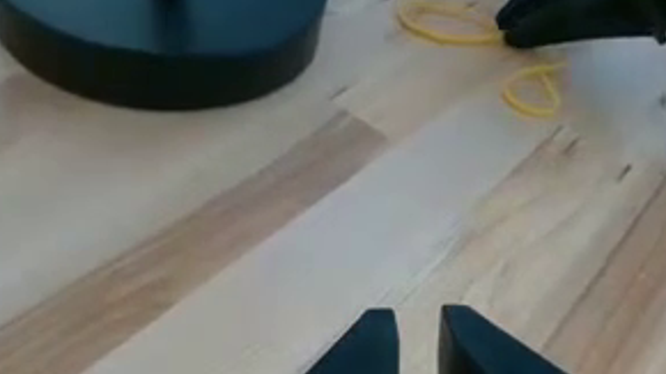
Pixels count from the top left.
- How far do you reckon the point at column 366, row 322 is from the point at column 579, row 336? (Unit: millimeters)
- 191 millimeters
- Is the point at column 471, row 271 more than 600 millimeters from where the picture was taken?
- no
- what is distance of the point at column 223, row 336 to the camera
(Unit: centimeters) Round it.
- 24 centimeters
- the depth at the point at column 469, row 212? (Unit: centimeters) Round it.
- 30 centimeters
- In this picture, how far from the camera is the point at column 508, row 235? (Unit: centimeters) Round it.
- 30 centimeters
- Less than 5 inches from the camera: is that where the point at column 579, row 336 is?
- no
